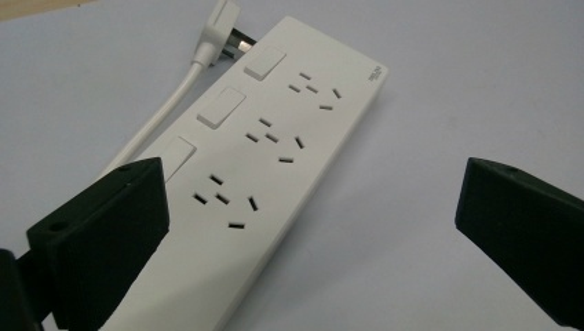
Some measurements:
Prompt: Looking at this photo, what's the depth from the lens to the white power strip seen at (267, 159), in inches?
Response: 6.3

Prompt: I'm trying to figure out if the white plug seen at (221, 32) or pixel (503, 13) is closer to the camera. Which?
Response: white plug seen at (221, 32)

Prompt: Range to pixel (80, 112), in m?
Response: 0.193

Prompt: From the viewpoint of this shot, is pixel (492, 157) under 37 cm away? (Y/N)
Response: Y.

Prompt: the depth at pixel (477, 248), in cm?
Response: 17.5

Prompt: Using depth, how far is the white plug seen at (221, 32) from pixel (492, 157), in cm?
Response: 19.8

